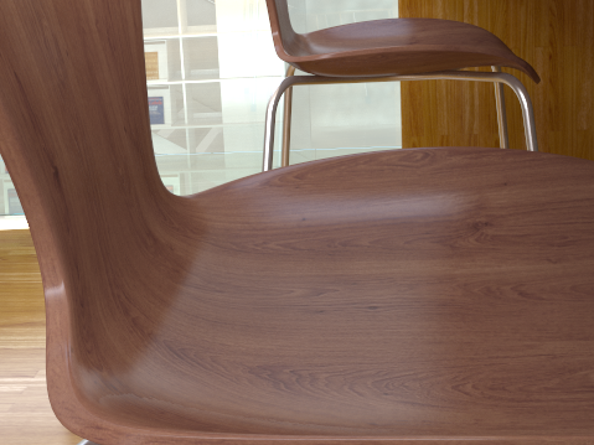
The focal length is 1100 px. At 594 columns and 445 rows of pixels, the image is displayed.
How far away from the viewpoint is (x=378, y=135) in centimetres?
207

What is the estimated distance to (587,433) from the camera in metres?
0.35

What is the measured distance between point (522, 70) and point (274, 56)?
2.66ft

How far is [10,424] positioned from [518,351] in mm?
935

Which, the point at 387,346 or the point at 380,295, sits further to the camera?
the point at 380,295

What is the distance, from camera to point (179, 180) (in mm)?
2086

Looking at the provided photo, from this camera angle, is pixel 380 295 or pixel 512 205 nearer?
pixel 380 295

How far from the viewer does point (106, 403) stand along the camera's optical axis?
0.35 metres

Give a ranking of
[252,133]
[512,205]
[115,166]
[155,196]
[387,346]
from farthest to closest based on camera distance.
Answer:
[252,133]
[512,205]
[155,196]
[115,166]
[387,346]

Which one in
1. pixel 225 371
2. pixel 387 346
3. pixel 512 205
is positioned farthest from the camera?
pixel 512 205

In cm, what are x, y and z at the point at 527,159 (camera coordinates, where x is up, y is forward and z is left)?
(4, 64, -13)

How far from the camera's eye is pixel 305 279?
0.54 metres

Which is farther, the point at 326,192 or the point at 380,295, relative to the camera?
the point at 326,192

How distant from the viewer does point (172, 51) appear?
2024 millimetres

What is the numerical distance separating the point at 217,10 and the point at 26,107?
167 centimetres

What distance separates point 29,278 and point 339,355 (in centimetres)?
144

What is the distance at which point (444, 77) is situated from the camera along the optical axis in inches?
55.1

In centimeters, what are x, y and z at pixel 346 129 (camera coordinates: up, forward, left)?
(17, 207, -9)

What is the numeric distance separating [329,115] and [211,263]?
5.04 feet

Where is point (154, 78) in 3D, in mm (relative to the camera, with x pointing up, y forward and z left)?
(269, 2035, 266)

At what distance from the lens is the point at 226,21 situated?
2013 millimetres

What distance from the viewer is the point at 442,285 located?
20.7 inches

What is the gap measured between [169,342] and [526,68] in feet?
2.98
